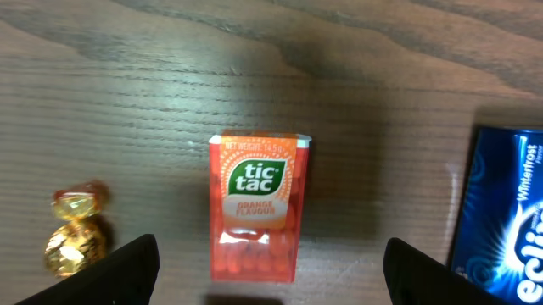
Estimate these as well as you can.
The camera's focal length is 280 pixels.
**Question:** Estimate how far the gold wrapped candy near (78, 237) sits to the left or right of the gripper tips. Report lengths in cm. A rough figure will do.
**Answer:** 8 left

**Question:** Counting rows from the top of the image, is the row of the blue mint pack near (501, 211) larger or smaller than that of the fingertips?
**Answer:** smaller

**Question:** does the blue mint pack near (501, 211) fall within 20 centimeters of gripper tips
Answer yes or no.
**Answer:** yes

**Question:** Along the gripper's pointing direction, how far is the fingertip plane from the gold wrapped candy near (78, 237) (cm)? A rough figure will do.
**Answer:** 1

